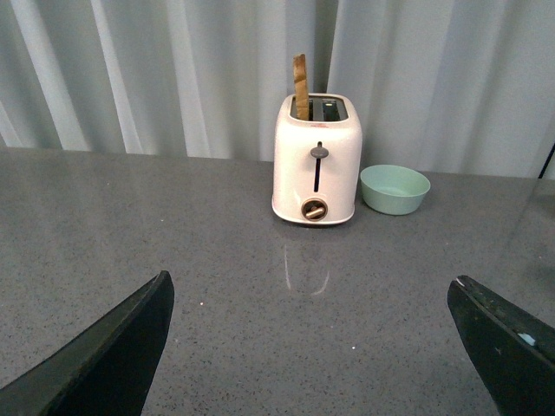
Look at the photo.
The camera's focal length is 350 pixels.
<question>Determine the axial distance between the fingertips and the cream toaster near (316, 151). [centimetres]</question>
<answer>Only counting the approach direction, the cream toaster near (316, 151) is forward of the fingertip plane by 35.8 cm.</answer>
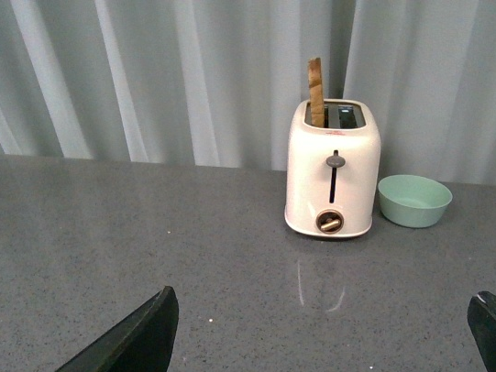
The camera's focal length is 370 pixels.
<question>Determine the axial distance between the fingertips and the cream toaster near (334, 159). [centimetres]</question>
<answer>Only counting the approach direction, the cream toaster near (334, 159) is forward of the fingertip plane by 36.3 cm.</answer>
